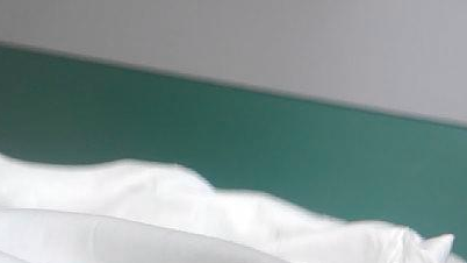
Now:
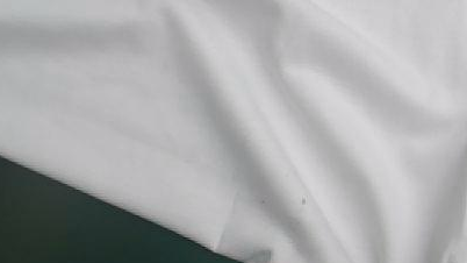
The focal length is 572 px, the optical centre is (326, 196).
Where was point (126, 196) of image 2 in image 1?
out of view
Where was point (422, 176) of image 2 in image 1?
out of view
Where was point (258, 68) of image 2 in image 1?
out of view
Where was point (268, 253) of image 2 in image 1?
out of view
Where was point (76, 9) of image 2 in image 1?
out of view
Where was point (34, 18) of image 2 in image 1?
out of view
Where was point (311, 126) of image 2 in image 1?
out of view
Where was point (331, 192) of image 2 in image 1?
out of view
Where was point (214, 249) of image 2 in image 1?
out of view
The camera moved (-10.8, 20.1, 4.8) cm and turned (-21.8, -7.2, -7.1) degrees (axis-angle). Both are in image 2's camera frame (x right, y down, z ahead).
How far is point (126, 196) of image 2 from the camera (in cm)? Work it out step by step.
In image 1: out of view, so can't triangulate
Depth: about 30.8 cm
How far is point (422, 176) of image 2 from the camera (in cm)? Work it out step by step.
In image 1: out of view, so can't triangulate
Depth: about 29.2 cm
